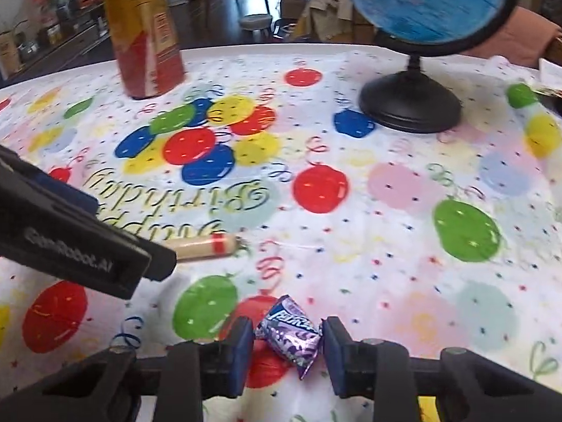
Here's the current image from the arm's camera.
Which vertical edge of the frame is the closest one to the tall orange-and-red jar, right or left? Left.
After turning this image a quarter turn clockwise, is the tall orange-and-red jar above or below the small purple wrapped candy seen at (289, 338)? Above.
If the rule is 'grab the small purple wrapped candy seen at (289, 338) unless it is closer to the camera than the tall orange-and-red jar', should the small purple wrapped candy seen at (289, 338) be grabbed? No.
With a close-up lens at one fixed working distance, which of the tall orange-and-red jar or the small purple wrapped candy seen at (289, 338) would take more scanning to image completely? The tall orange-and-red jar.
